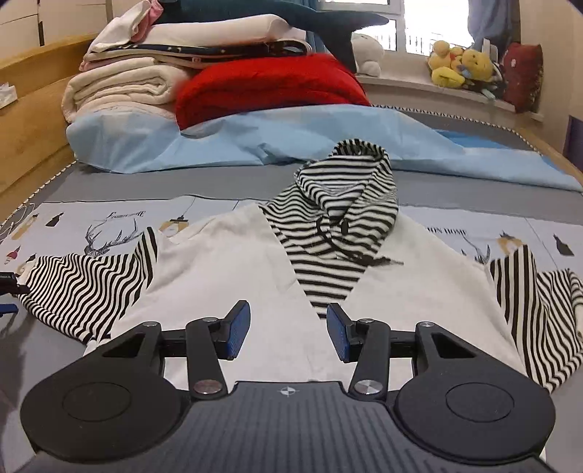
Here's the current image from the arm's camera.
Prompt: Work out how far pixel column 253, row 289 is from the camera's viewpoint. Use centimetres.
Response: 34.9 centimetres

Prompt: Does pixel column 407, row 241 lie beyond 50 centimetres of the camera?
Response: Nope

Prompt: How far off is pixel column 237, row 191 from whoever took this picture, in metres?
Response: 0.574 metres

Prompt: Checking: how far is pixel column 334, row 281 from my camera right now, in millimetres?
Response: 348 millimetres

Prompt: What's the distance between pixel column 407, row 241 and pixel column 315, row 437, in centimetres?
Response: 38.3 centimetres

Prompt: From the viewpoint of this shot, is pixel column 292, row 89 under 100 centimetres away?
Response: Yep

